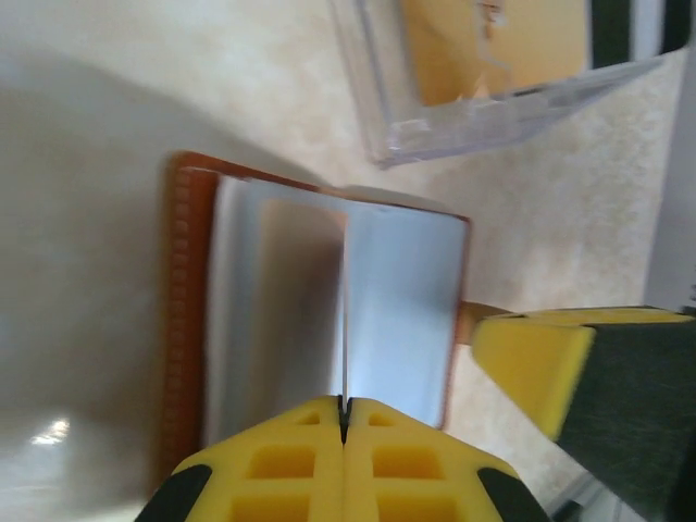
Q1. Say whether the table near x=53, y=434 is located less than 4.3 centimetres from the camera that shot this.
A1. no

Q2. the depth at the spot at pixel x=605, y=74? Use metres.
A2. The depth is 0.143 metres.

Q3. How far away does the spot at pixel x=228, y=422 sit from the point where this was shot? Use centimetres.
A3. Estimated at 12.0 centimetres.

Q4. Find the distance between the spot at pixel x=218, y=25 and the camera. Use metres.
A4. Its depth is about 0.110 metres.

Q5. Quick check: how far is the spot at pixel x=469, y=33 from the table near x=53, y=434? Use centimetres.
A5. Around 16.4 centimetres.

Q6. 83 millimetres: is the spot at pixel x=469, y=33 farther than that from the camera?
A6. yes

